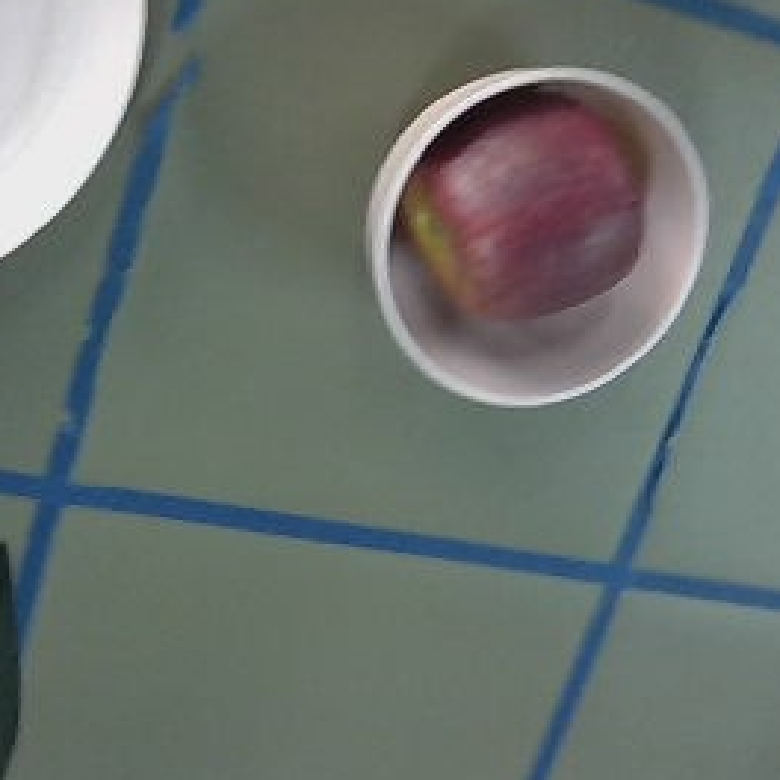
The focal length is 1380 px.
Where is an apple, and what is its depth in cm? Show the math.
Position in the image: (521, 205)
Edges: (433, 272), (623, 141)
Size in pixels = √((623 - 433)² + (272 - 141)²) = 231 px
Actual size ≈ 7.4 cm
Depth = focal length × actual size / size in pixels = 1380 × 7.4 / 231 = 44.2 cm
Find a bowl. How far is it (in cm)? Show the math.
Position in the image: (542, 358)
Edges: (537, 69), (537, 403)
Size in pixels = 403 - 69 = 334 px
Actual size ≈ 11.5 cm
Depth = focal length × actual size / size in pixels = 1380 × 11.5 / 334 = 47.5 cm
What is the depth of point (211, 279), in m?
0.492
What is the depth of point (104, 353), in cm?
48.9
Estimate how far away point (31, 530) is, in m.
0.503
